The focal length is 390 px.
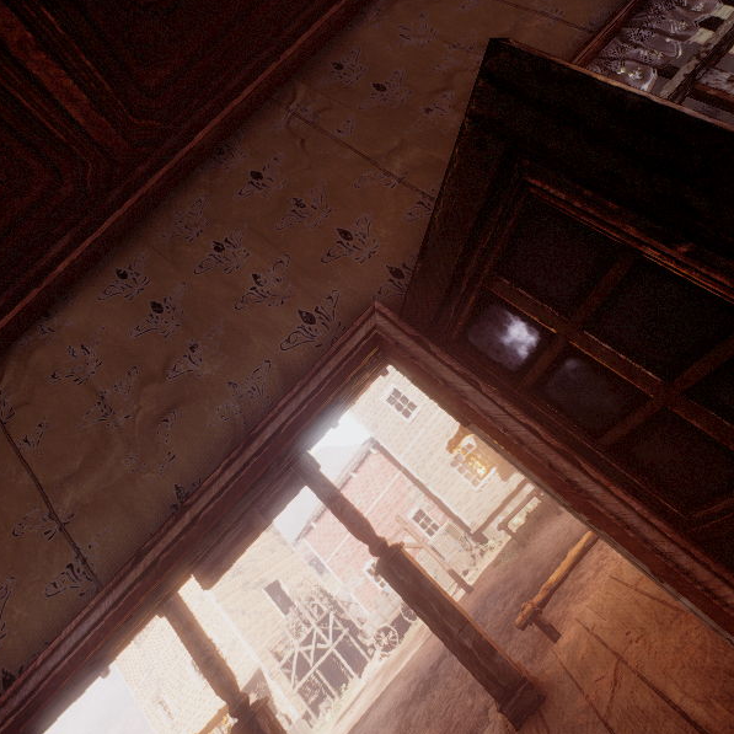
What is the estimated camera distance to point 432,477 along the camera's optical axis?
16564 mm

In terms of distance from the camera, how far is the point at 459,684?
807 centimetres

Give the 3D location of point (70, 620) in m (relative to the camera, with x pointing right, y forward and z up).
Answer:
(-1.20, 1.55, -1.03)

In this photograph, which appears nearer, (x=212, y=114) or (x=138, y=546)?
(x=138, y=546)

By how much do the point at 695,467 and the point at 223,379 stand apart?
6.02 feet

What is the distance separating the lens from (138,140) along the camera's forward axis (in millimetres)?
2114

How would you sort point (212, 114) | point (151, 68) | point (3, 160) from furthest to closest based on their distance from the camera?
point (212, 114) → point (151, 68) → point (3, 160)

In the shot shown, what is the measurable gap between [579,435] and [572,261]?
29.7 inches

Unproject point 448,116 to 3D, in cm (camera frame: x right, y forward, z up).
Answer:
(41, 202, 126)

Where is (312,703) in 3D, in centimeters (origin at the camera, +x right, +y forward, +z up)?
(-293, 2075, -1816)

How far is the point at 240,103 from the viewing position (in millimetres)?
2203

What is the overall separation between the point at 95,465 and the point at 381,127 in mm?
2162

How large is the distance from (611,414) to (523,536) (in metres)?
12.6

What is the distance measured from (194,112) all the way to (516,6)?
6.05 ft

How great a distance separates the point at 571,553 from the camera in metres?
5.38

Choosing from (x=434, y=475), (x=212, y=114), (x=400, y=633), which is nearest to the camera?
(x=212, y=114)

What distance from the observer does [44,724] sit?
1.58 metres

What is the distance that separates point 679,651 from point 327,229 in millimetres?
3223

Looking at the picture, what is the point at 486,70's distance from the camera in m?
0.99

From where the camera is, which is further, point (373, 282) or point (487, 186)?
point (373, 282)

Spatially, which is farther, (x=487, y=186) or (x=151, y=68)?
(x=151, y=68)

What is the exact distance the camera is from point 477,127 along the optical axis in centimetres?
107

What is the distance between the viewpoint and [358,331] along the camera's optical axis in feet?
5.28
